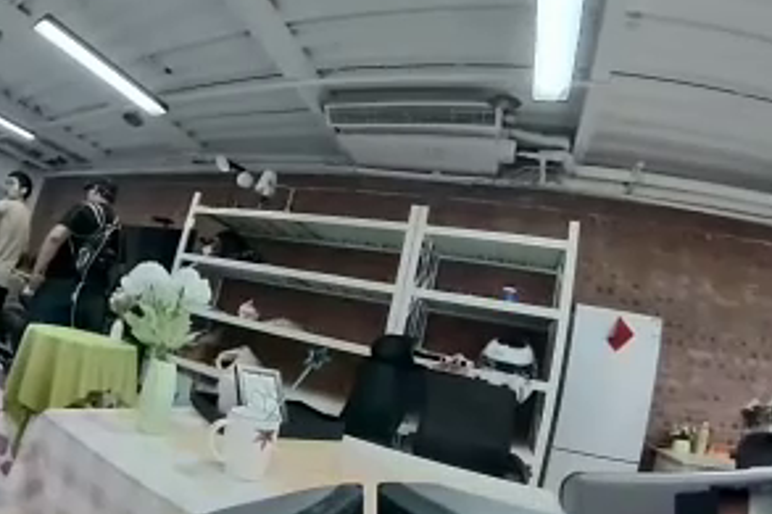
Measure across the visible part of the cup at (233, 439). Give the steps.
Real size ≈ 9.3 cm
Opposite edges: (210, 432), (273, 453)
Apparent size = √((273 − 210)² + (453 − 432)²) = 66 px
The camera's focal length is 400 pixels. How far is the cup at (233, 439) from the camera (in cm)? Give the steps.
Distance from the camera = focal length × real size / apparent size = 400 × 9.3 / 66 = 56.4 cm
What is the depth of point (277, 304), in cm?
340.7
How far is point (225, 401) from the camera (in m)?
0.83
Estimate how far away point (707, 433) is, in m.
2.10
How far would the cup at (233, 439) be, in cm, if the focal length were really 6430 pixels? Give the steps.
Distance from the camera = focal length × real size / apparent size = 6430 × 9.3 / 66 = 906.0 cm
